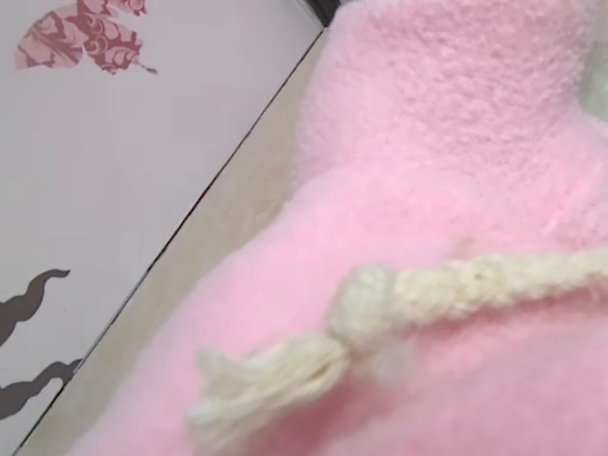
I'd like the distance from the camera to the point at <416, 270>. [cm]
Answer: About 7 cm.
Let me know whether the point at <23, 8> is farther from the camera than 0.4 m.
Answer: Yep.
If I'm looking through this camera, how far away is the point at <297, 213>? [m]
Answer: About 0.09 m.
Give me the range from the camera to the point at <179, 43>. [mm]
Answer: About 817 mm.
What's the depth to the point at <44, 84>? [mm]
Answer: About 719 mm.
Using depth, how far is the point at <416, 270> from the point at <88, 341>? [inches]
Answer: About 27 in.
